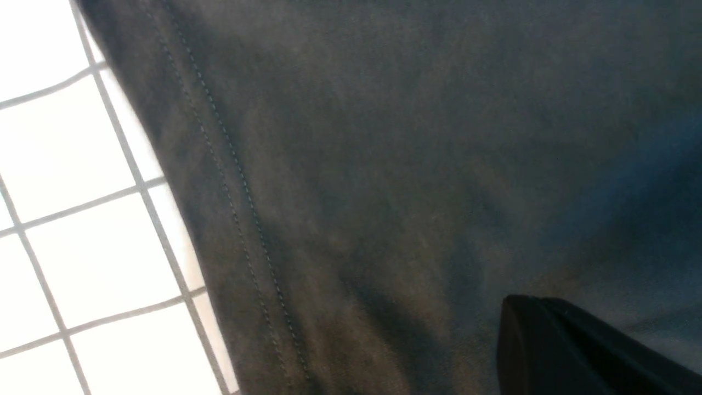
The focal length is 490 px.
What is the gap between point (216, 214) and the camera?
164 mm

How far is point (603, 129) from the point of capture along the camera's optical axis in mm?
172

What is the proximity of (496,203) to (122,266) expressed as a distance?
132 mm

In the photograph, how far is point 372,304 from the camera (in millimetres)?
179

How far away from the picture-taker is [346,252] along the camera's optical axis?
0.575 ft

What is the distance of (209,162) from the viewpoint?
16.1 cm

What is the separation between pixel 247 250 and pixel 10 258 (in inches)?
3.13

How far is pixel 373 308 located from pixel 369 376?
0.083ft

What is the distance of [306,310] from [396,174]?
0.058 m

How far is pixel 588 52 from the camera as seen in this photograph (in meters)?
0.168

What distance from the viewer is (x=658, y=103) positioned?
0.562ft

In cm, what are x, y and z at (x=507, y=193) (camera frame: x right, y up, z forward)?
(5.4, 0.3, 17.5)

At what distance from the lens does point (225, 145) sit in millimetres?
164

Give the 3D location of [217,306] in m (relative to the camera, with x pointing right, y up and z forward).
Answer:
(-0.046, -0.035, 0.167)

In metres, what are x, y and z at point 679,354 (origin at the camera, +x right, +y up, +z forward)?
(0.120, -0.056, 0.182)

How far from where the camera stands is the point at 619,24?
16.8cm

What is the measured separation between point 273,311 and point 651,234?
137 millimetres

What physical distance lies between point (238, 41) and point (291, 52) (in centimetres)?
1.7
